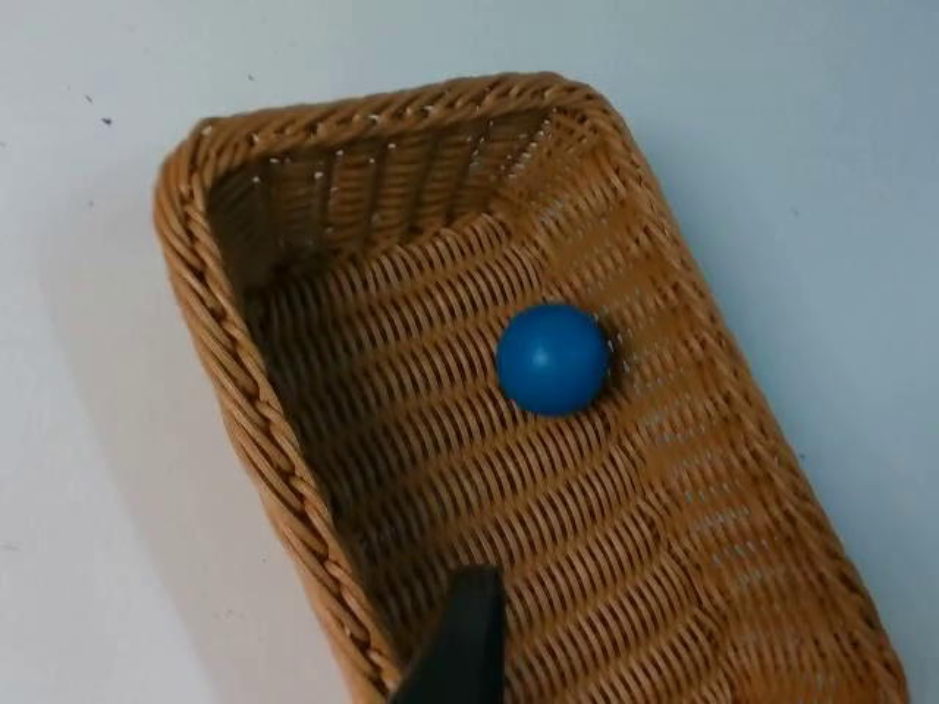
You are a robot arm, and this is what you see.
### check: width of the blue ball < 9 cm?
Yes.

